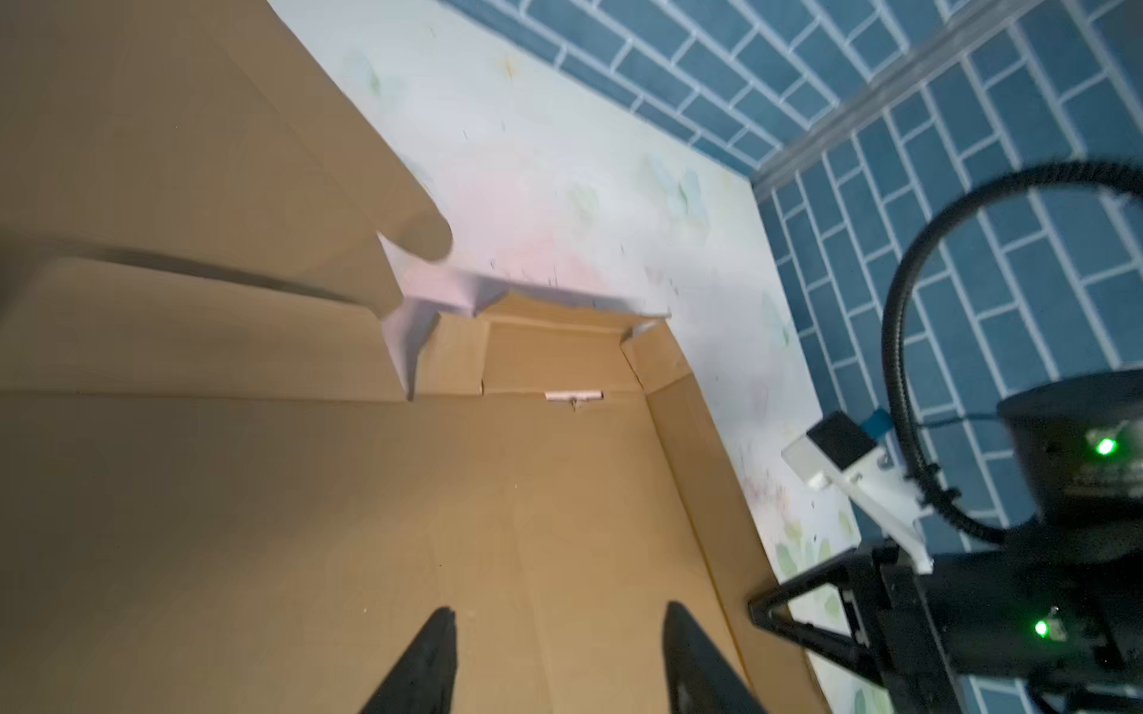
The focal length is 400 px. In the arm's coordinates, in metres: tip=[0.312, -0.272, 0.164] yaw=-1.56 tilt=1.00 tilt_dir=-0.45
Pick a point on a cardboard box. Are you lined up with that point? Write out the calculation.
Cardboard box: pixel (247, 514)
Going straight down, the gripper lands at: (386, 591)
Gap right in the image ≈ -0.066 m
Gap up in the image ≈ 0.033 m
Image right, in the arm's axes = (cos(yaw), sin(yaw)) = (cos(-1.56), sin(-1.56)) = (0.011, -1.000)
Image up, in the arm's axes = (-sin(yaw), cos(yaw)) = (1.000, 0.011)
Move = gap right × image right + gap up × image up = -0.066 × (0.011, -1.000) + 0.033 × (1.000, 0.011) = (0.032, 0.066) m
Goal = tip + move = (0.312, -0.272) + (0.032, 0.066) = (0.344, -0.206) m
Distance to move = √(0.032² + 0.066²) = 0.073 m
Lined up (within 0.02 m)? 0.073 ≥ 0.02, so no
